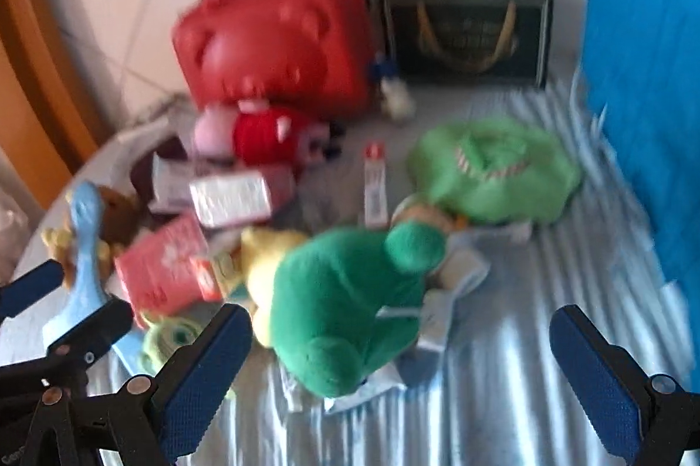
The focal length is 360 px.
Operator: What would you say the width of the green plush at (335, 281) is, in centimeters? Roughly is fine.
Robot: 10 cm
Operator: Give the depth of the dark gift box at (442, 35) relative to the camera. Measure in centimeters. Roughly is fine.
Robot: 53 cm, roughly.
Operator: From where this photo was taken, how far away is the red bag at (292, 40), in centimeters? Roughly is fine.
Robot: Roughly 42 cm from the viewpoint.
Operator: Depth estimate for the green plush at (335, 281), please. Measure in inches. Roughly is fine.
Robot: 8 in or so.
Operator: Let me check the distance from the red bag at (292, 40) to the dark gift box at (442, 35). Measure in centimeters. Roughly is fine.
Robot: My estimate is 24 cm.
